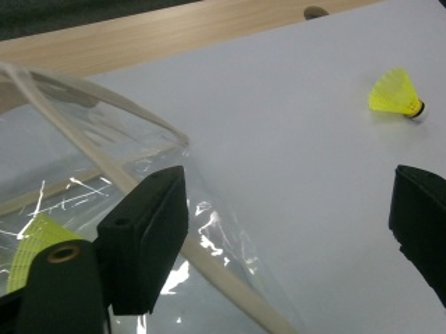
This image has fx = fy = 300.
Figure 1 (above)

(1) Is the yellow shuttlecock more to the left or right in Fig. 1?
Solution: right
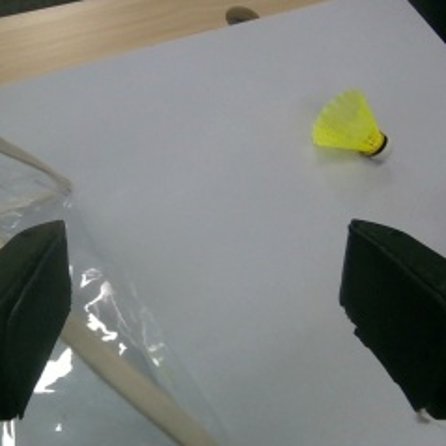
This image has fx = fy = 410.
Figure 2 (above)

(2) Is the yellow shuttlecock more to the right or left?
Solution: right
